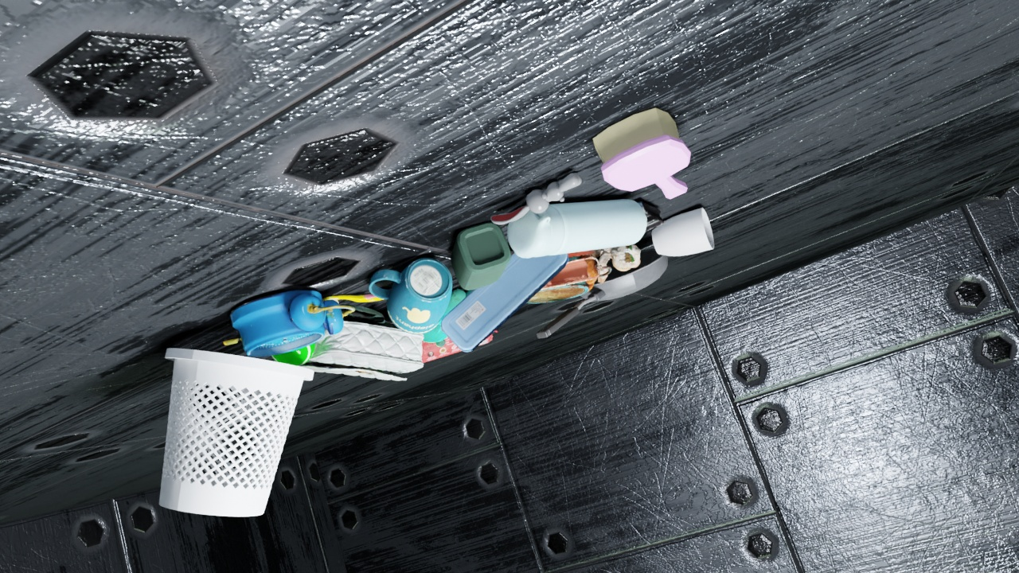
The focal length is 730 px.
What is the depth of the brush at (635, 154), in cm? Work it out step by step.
Edges: (597, 152), (690, 152)
True span parallel to the image plane ≈ 10.7 cm
Span in the image = 690 - 597 = 93 px
Distance = focal length · true span / span in the image = 730 · 10.7 / 93 = 84.0 cm
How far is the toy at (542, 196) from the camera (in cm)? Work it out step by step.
Edges: (497, 225), (579, 173)
True span parallel to the image plane ≈ 11.3 cm
Span in the image = √((579 - 497)² + (225 - 173)²) = 97 px
Distance = focal length · true span / span in the image = 730 · 11.3 / 97 = 85.0 cm
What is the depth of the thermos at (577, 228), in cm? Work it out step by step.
Edges: (506, 234), (647, 219)
True span parallel to the image plane ≈ 18.5 cm
Span in the image = √((647 - 506)² + (234 - 219)²) = 142 px
Distance = focal length · true span / span in the image = 730 · 18.5 / 142 = 95.1 cm
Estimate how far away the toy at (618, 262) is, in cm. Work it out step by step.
Edges: (596, 267), (640, 259)
True span parallel to the image plane ≈ 7.5 cm
Span in the image = √((640 - 596)² + (267 - 259)²) = 45 px
Distance = focal length · true span / span in the image = 730 · 7.5 / 45 = 121.7 cm
